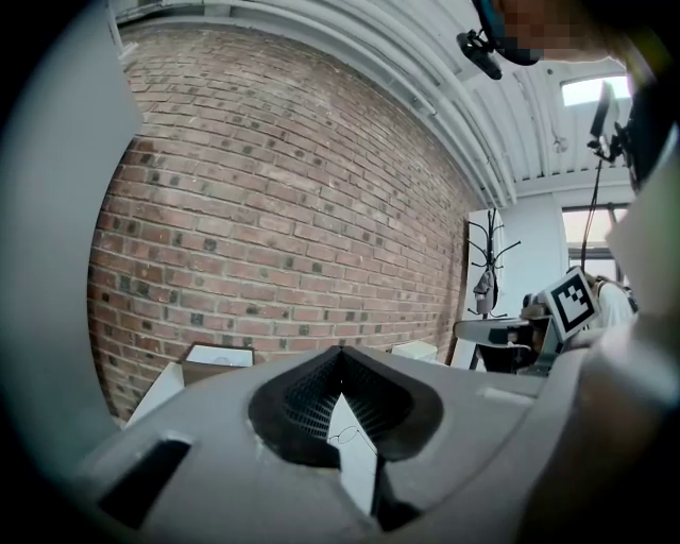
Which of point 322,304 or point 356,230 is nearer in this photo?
point 322,304

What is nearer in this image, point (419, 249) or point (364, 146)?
point (364, 146)

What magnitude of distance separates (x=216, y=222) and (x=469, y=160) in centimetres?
212.2

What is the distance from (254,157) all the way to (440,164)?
140.4 centimetres

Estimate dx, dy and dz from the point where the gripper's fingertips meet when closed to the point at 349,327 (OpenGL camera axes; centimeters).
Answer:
(3.1, -20.3, -54.8)

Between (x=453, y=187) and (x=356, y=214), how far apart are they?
3.944ft

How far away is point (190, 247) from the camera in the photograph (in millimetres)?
378

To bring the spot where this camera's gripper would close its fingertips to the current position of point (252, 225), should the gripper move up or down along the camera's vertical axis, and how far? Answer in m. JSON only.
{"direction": "up", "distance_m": 0.189}

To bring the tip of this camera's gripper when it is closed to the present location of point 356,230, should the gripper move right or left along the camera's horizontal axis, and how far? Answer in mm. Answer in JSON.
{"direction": "right", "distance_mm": 62}

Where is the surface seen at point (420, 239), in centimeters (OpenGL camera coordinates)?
(48.3, 17.0, -90.0)

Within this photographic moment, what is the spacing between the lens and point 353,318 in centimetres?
66.8

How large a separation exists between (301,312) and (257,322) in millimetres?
153

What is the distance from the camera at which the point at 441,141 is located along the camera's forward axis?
1148 millimetres

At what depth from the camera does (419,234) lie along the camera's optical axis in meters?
0.893

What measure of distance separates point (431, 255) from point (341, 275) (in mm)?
693

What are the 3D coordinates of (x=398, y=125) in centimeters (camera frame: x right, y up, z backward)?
(39.6, 95.6, -83.3)

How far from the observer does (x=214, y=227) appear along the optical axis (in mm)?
412

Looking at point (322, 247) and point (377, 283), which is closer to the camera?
point (322, 247)

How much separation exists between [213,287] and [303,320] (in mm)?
322

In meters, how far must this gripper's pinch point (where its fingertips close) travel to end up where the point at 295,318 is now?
0.483

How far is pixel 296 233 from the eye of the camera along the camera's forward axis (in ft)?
1.785

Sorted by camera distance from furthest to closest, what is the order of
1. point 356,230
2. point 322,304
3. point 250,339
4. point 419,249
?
point 419,249 > point 356,230 > point 322,304 > point 250,339

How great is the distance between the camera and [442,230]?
3.446 ft

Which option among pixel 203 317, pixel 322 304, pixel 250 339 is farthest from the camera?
pixel 322 304

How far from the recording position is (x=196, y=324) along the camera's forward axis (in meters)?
0.383

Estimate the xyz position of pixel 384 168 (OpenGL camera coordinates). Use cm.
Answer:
(23.2, 52.4, -75.0)

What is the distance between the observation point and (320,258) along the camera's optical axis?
590 millimetres
